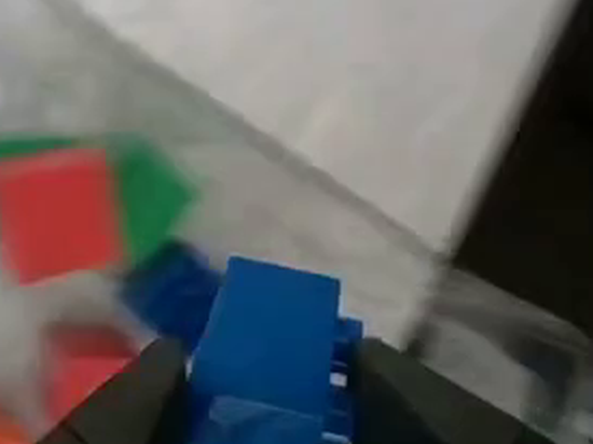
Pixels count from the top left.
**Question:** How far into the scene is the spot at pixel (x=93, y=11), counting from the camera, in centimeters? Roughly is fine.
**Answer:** Around 24 cm

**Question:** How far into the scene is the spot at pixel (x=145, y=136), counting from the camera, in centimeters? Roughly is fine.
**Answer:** Around 26 cm

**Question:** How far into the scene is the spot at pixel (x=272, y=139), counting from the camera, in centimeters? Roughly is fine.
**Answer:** Around 29 cm

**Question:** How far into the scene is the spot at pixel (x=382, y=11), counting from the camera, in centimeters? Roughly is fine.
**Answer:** Around 30 cm

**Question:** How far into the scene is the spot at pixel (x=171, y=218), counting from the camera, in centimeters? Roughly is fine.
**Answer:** Around 23 cm

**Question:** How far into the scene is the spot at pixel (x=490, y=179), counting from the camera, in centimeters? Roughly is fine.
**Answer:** Around 36 cm

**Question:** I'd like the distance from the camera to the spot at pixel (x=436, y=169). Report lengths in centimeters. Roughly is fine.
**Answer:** Around 34 cm

